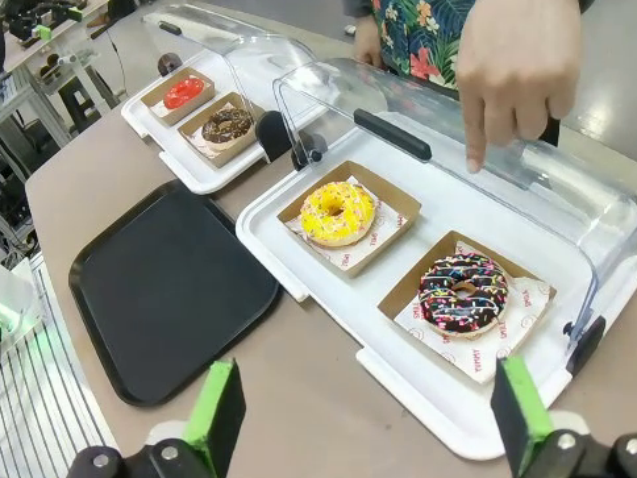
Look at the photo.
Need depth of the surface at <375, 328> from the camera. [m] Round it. It's roughly 0.50 meters from the lens.
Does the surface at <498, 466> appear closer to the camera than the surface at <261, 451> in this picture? yes
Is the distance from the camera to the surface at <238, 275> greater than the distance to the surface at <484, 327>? yes
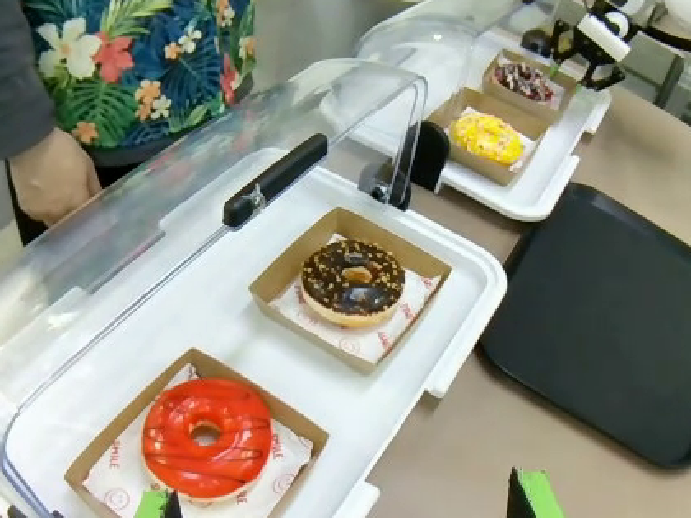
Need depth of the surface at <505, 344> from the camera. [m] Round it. It's roughly 0.54 meters from the lens.
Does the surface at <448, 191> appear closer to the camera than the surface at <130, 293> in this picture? no
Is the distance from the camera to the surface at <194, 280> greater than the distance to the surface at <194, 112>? no
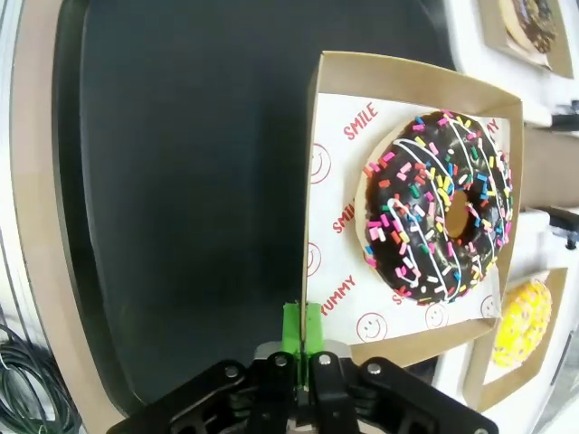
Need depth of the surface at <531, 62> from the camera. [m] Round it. It's roughly 0.20 meters from the lens.
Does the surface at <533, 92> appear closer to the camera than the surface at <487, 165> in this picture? no
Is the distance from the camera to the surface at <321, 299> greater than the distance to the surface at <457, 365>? no
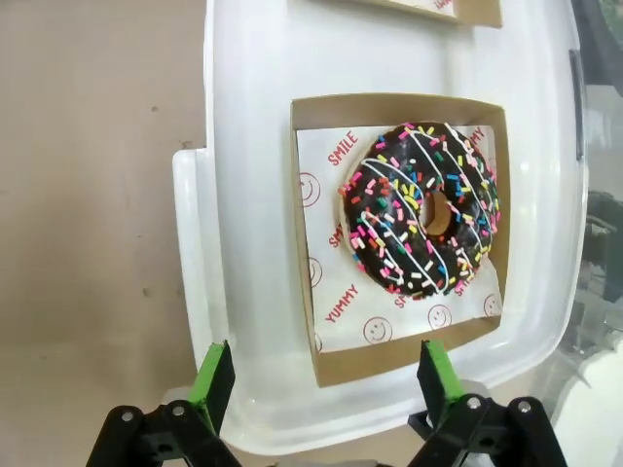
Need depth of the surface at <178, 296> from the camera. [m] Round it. It's roughly 0.18 meters from the lens.
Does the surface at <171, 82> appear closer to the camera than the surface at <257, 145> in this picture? yes
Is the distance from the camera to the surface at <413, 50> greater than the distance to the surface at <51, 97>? yes
